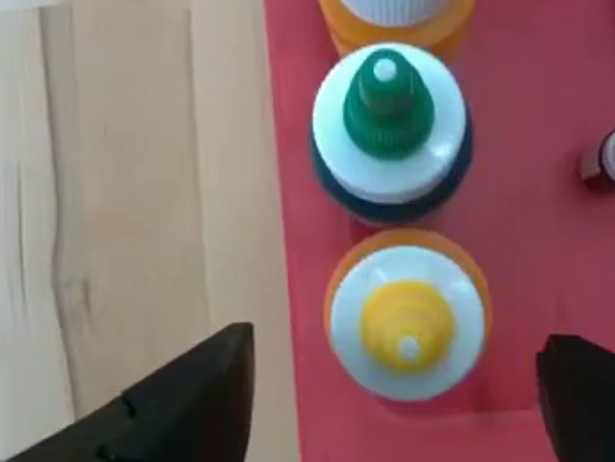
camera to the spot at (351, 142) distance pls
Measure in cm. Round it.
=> 10 cm.
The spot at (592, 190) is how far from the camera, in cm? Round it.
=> 18 cm.
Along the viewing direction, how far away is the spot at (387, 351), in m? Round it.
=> 0.09 m.
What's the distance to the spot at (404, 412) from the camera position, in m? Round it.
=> 0.19 m.
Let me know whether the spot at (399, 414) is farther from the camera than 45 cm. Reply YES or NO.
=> NO.
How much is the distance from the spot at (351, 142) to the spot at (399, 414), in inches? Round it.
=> 5 in.
